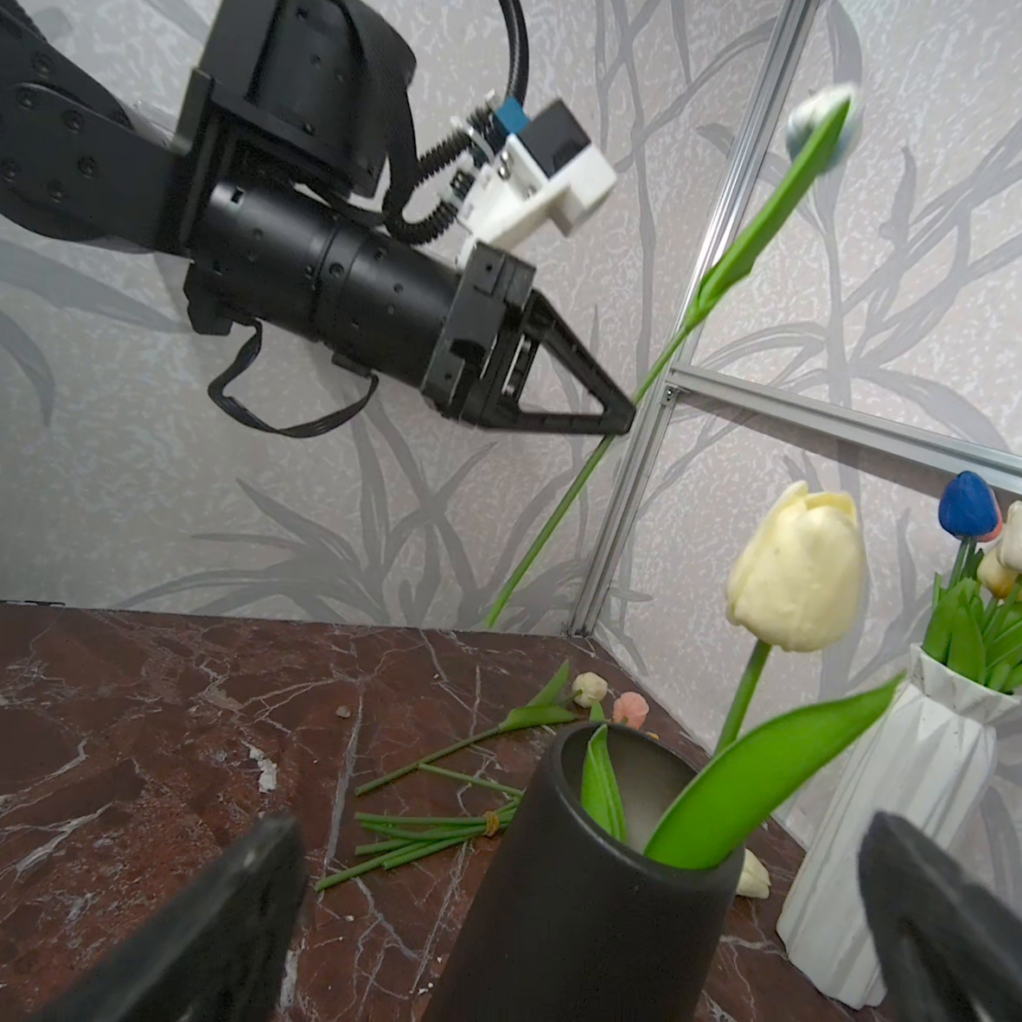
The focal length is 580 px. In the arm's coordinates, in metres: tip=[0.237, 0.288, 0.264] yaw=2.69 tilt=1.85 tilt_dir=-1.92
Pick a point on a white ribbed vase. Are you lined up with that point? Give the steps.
White ribbed vase: at (922, 764)
Spot straight below the gripper: below the picture
Gap right in the picture ~ 0.282 m
Gap up in the picture ~ 0.275 m
Picture right, in the arm's axes = (cos(yaw), sin(yaw)) = (cos(2.69), sin(2.69)) = (-0.900, 0.436)
Picture up, in the arm's axes = (-sin(yaw), cos(yaw)) = (-0.436, -0.900)
Move = gap right * picture right + gap up * picture up = 0.282 * (-0.900, 0.436) + 0.275 * (-0.436, -0.900) = (-0.374, -0.125) m
Target = tip + move = (0.237, 0.288) + (-0.374, -0.125) = (-0.137, 0.163) m
Length of the move = sqrt((-0.374)**2 + (-0.125)**2) = 0.394 m
Lined up (within 0.02 m)? 0.394 >= 0.02, so no
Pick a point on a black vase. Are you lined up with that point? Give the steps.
Black vase: at (588, 937)
Spot straight below the gripper: below the picture
Gap right in the picture ~ 0.033 m
Gap up in the picture ~ 0.063 m
Picture right, in the arm's axes = (cos(yaw), sin(yaw)) = (cos(2.69), sin(2.69)) = (-0.900, 0.436)
Picture up, in the arm's axes = (-sin(yaw), cos(yaw)) = (-0.436, -0.900)
Move = gap right * picture right + gap up * picture up = 0.033 * (-0.900, 0.436) + 0.063 * (-0.436, -0.900) = (-0.057, -0.042) m
Target = tip + move = (0.237, 0.288) + (-0.057, -0.042) = (0.180, 0.246) m
Length of the move = sqrt((-0.057)**2 + (-0.042)**2) = 0.071 m
Lined up (within 0.02 m)? 0.071 >= 0.02, so no
